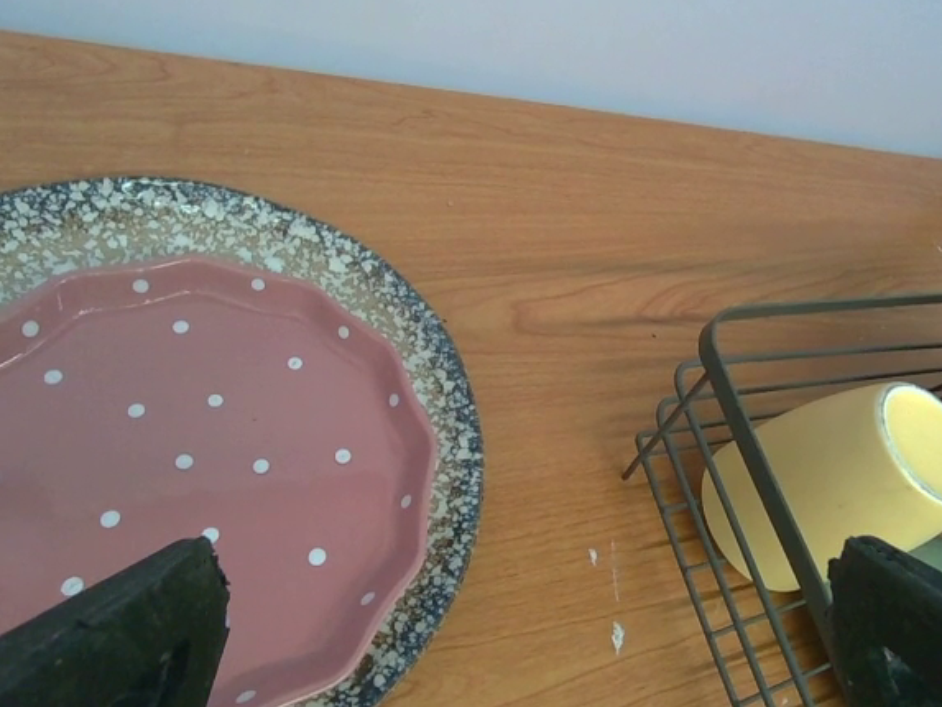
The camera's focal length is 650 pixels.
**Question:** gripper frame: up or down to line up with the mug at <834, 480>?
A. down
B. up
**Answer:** A

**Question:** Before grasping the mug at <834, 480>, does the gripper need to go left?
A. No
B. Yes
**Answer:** A

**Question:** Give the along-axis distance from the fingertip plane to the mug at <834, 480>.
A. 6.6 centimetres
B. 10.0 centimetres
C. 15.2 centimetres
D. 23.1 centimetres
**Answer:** C

